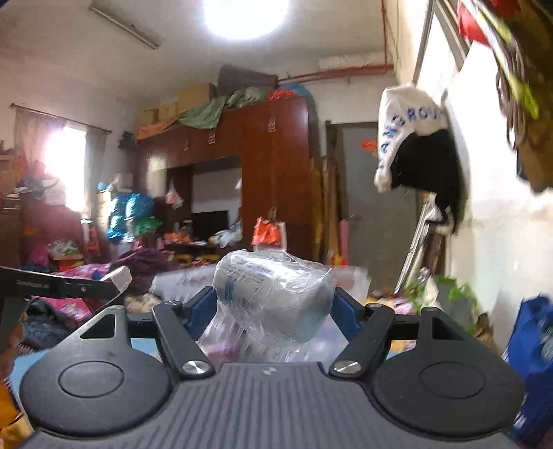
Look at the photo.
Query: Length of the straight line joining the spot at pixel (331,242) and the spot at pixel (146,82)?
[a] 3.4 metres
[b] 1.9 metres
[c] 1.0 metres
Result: a
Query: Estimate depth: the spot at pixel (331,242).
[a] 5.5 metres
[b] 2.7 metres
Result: b
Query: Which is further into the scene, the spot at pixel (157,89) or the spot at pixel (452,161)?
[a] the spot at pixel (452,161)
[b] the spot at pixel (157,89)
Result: b
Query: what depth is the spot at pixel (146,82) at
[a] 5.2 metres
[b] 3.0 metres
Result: b
